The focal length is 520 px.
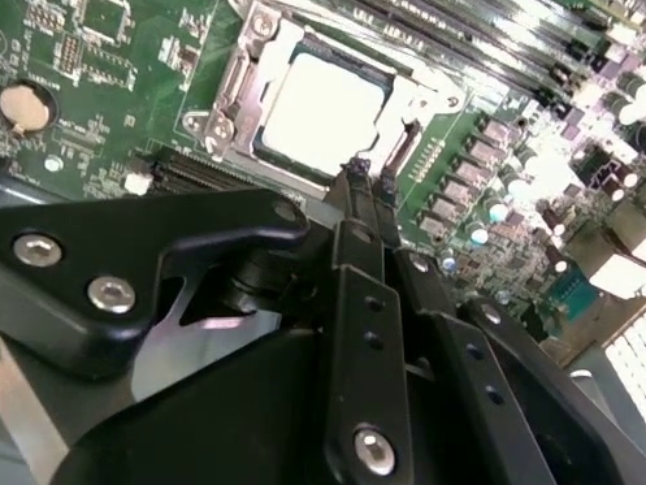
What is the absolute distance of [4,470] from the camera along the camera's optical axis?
0.485 feet

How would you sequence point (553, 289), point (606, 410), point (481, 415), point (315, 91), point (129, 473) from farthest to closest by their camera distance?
point (553, 289) → point (606, 410) → point (315, 91) → point (481, 415) → point (129, 473)

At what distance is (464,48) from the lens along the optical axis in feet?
0.652

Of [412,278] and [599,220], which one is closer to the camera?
[412,278]

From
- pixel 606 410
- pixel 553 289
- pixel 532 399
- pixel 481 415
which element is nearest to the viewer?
pixel 481 415

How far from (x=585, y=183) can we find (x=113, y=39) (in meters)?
0.206

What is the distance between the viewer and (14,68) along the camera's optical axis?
0.207 m

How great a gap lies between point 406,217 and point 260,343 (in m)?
0.171

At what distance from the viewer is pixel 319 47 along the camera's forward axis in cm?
19.7

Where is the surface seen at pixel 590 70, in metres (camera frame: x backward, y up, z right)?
(-0.190, 0.064, 0.100)

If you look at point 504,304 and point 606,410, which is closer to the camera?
point 606,410

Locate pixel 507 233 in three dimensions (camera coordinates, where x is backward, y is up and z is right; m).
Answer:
(-0.249, 0.004, 0.089)

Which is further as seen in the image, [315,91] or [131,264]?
[315,91]

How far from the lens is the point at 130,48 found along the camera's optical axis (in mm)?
203

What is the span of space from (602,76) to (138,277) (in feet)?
0.605

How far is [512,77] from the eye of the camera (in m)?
0.204

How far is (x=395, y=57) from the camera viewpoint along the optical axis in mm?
201

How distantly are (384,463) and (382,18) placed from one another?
0.563ft

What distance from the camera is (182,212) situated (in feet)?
0.312

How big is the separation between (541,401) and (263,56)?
15.5 cm

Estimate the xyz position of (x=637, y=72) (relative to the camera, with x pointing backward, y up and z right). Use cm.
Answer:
(-20.5, 6.8, 12.6)

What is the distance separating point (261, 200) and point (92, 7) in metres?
0.138

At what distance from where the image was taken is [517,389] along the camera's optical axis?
0.335 ft
